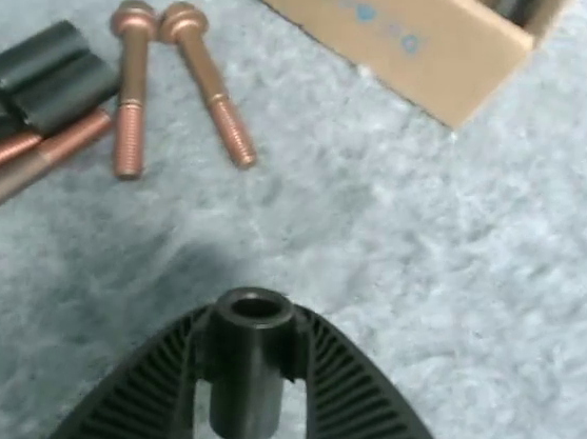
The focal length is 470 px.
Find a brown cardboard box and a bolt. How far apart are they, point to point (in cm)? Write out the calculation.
Brown cardboard box: at (425, 33), depth ~ 18.2 cm
Bolt: at (183, 25), depth ~ 19.3 cm
Difference across the image ~ 9.5 cm
Depth difference = 19.3 - 18.2 = 1.1 cm
Distance = sqrt(difference across the image**2 + depth difference**2) = sqrt(9.5**2 + 1.1**2) = 9.6 cm
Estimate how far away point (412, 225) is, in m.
0.186
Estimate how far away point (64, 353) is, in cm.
14.8
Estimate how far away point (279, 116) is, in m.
0.197
